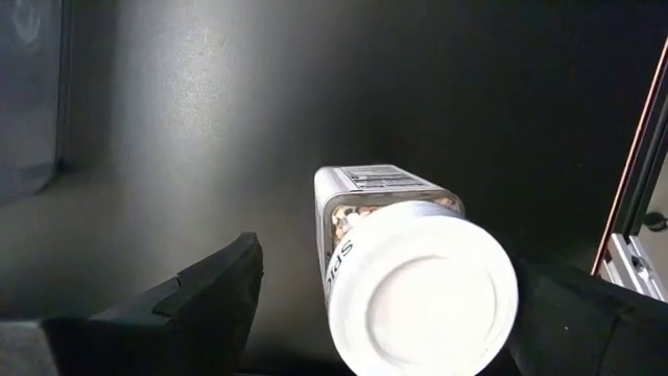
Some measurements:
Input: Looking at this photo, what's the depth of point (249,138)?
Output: 16.7 centimeters
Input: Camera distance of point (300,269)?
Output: 18.4 centimeters
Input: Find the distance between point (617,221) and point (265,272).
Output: 21.2 centimeters
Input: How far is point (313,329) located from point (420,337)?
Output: 12.6 centimeters
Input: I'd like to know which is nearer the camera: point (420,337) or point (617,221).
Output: point (420,337)
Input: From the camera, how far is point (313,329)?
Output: 19.1 centimeters
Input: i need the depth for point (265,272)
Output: 18.2 centimeters
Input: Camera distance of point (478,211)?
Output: 19.0 centimeters
